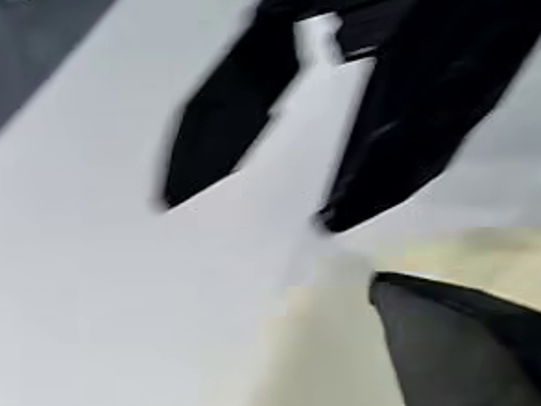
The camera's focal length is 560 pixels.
The camera's distance to point [2, 143] is greater than its distance to point [532, 286] by 34.4 centimetres.
Between point [316, 382] and point [532, 286], the distance is 9.3 centimetres.
Looking through the camera, point [517, 362] is about 6.4 centimetres away.
Measured from the camera, point [495, 358] is 6.7 centimetres away.
Along the camera's viewing axis, point [274, 96] is 22.1 centimetres out.
